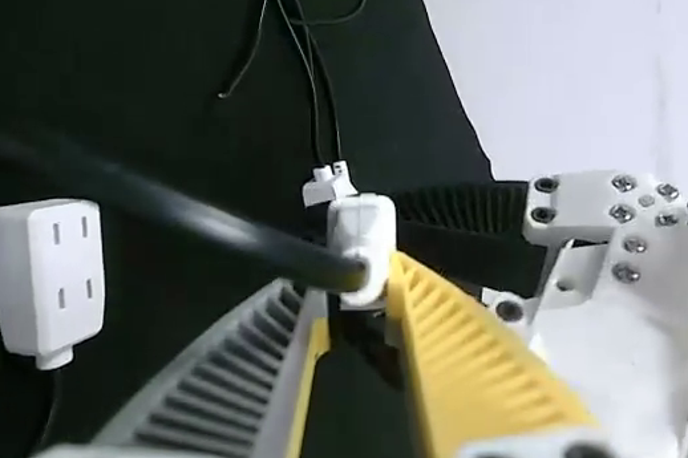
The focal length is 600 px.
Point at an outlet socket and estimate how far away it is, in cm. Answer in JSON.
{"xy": [48, 276], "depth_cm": 19.3}
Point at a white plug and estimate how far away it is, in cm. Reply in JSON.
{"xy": [361, 236], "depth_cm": 11.9}
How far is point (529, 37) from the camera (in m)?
0.86
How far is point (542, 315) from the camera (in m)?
0.13
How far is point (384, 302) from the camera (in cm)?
11.8
